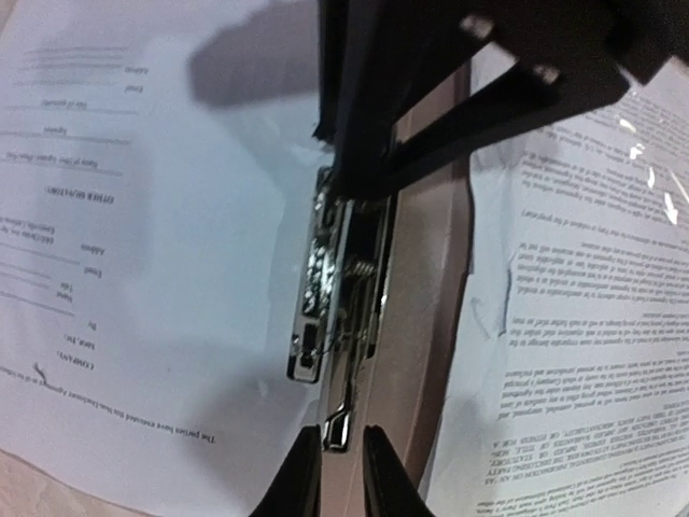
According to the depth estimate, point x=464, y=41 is four inches from the camera.
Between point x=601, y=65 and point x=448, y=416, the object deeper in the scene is point x=448, y=416.
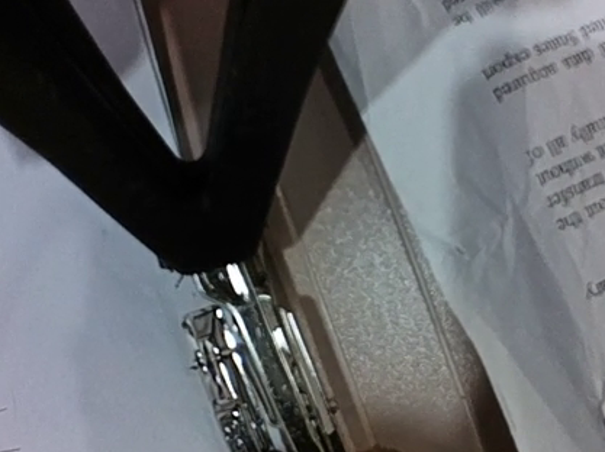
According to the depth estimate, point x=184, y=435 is four inches from the camera.
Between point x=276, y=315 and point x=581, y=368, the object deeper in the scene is point x=276, y=315.
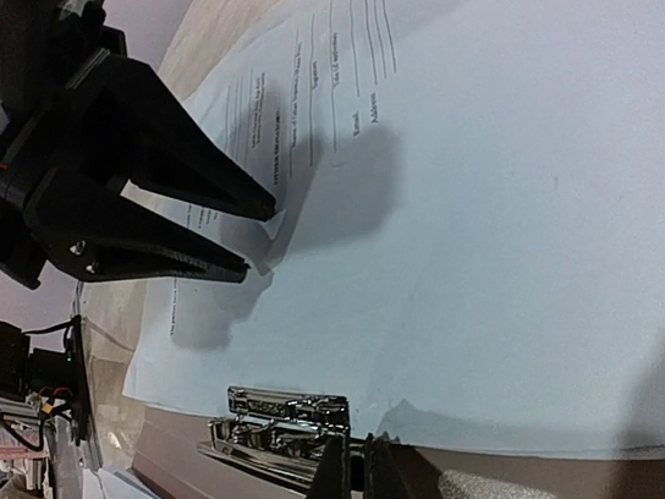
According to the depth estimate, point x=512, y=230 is three inches from the camera.
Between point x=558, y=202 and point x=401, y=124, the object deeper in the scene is point x=401, y=124.
